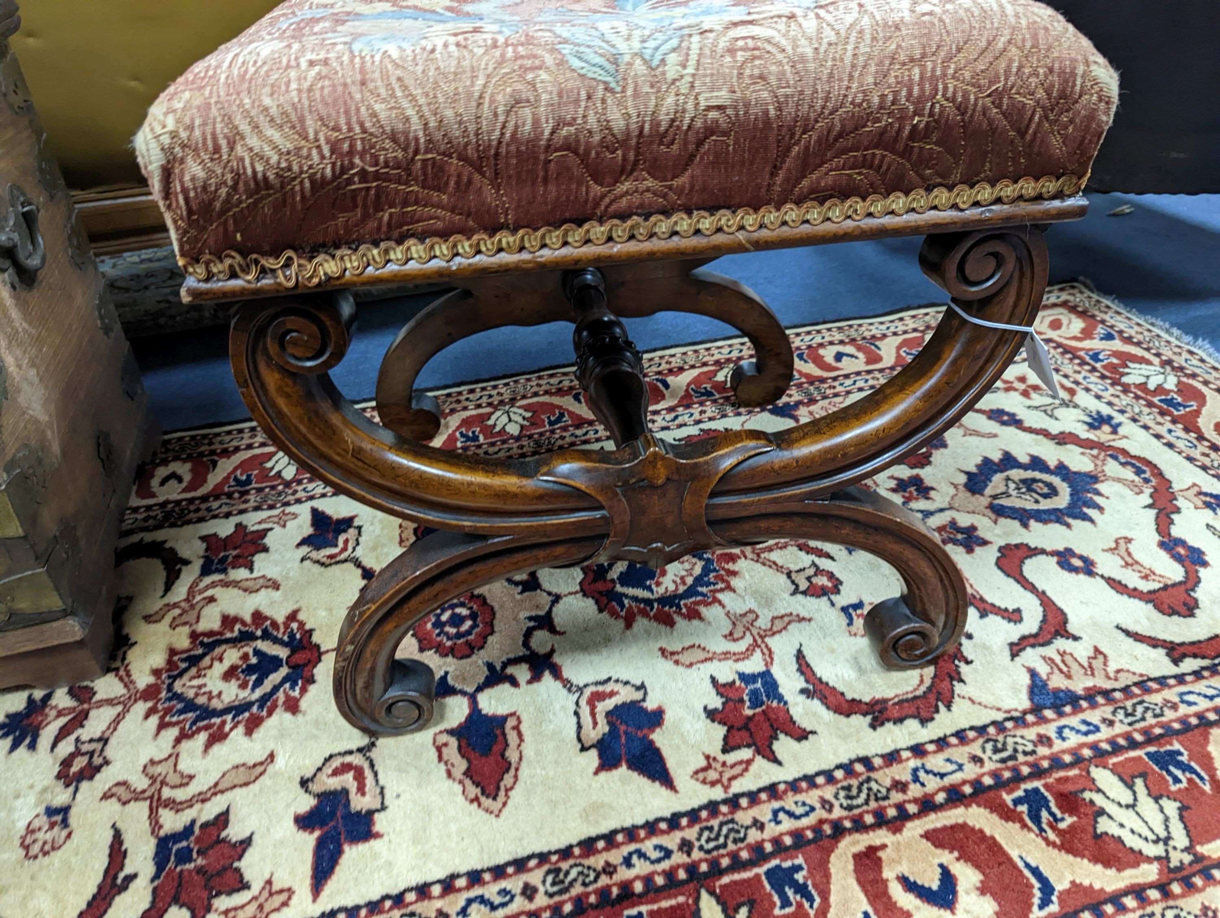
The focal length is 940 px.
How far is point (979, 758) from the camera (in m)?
0.582
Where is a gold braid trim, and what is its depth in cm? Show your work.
Pixel: (611, 231)
Endpoints: (190, 273), (1081, 182)
Size in pixels = √((1081 − 190)² + (273 − 182)²) = 896 px
Physical size ≈ 42.6 cm
Distance from the camera = focal length × physical size ÷ size in pixels = 940 × 42.6 ÷ 896 = 44.7 cm
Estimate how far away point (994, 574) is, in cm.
71.3
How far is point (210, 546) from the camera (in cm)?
79.6
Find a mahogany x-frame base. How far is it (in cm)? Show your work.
Pixel: (641, 469)
Endpoints: (299, 463), (1007, 366)
Size in pixels = √((1007 − 299)² + (463 − 366)²) = 715 px
Physical size ≈ 41.6 cm
Distance from the camera = focal length × physical size ÷ size in pixels = 940 × 41.6 ÷ 715 = 54.7 cm
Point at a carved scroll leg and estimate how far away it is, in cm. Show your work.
Pixel: (412, 600)
Endpoints: (337, 702), (598, 537)
Size in pixels = √((598 − 337)² + (702 − 537)²) = 309 px
Physical size ≈ 18.6 cm
Distance from the camera = focal length × physical size ÷ size in pixels = 940 × 18.6 ÷ 309 = 56.6 cm
